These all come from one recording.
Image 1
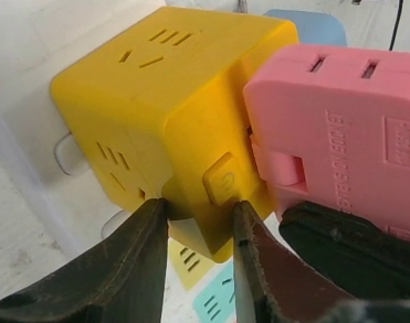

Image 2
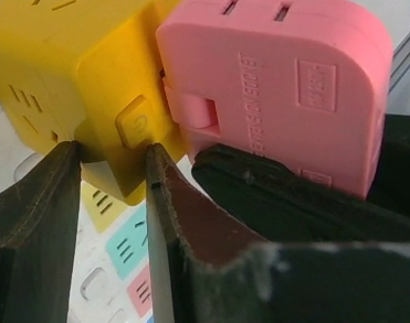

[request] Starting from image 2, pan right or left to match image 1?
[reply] Left.
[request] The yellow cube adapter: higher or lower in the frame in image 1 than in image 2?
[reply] Lower.
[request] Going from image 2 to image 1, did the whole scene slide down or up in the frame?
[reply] Down.
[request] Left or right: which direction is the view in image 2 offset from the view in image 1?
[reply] Right.
